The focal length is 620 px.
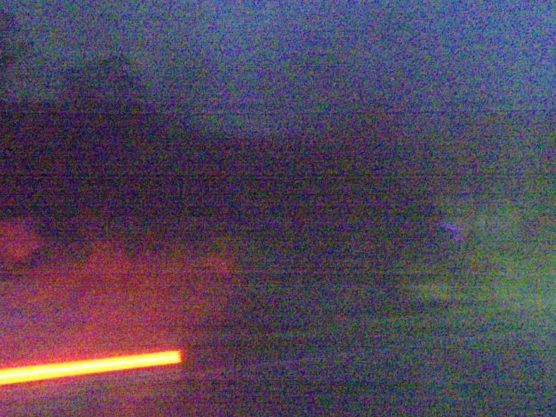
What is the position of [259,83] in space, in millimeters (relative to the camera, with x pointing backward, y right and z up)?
(-14897, -483, 2873)

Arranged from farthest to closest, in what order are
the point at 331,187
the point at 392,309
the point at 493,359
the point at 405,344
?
1. the point at 331,187
2. the point at 392,309
3. the point at 405,344
4. the point at 493,359

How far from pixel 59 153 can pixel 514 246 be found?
11.9m

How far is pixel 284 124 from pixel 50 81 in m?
4.96

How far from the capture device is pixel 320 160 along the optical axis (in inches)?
584

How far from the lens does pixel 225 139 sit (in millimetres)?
13910

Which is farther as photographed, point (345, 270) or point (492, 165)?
point (345, 270)

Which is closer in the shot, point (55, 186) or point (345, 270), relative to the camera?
point (55, 186)

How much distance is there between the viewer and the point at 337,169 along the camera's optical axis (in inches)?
571

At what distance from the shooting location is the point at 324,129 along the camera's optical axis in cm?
1450

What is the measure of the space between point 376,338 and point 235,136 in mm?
6964

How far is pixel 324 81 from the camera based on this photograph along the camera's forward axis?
15.6m

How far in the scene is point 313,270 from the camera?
1235 cm

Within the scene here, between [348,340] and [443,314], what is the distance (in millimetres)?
2794

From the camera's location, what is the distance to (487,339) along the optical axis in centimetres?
782

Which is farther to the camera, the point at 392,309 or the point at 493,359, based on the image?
the point at 392,309

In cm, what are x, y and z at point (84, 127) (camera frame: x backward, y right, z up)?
(-1259, -404, 163)

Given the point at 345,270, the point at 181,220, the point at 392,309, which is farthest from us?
the point at 345,270

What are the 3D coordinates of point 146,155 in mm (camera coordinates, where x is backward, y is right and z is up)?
(-11249, -2428, 937)

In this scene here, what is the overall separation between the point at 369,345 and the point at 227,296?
12.1 ft

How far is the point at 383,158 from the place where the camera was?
15.2 meters

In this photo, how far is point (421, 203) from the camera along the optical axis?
16.6 meters

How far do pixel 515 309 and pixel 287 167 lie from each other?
5.49 meters
